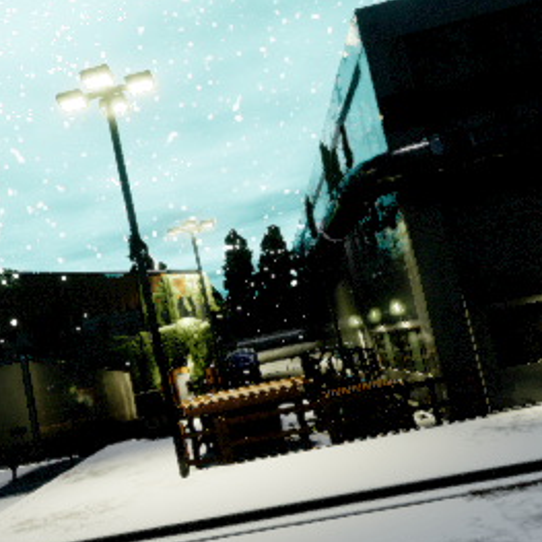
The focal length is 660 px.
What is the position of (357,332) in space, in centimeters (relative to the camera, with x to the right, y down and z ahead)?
(388, 314, 3224)

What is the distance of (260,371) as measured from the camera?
3104 centimetres

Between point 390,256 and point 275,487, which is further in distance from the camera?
point 390,256

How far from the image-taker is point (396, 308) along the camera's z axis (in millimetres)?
21279

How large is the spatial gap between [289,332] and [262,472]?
1252 inches

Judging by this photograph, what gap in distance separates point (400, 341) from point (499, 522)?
14.2 meters

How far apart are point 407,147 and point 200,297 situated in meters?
19.8

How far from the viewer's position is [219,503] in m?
11.9

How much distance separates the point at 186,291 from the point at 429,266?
765 inches

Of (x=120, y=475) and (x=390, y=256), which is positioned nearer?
(x=120, y=475)

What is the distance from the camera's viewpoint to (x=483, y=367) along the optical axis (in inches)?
697

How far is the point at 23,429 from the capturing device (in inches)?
757

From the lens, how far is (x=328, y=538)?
9.57m

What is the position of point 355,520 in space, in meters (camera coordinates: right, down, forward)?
(1.26, 3.95, 10.32)

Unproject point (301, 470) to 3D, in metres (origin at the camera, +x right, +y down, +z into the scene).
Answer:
(0.56, 4.22, 13.65)

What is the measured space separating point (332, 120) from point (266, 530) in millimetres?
17753

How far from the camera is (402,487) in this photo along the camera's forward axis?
11.1 meters

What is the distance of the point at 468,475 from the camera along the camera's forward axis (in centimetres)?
1111

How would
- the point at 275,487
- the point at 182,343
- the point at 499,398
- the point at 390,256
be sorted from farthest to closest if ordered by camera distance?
the point at 182,343
the point at 390,256
the point at 499,398
the point at 275,487

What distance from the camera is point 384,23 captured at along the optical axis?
18.5 meters

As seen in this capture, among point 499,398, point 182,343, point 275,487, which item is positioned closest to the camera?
point 275,487

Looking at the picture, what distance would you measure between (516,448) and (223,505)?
5320 mm
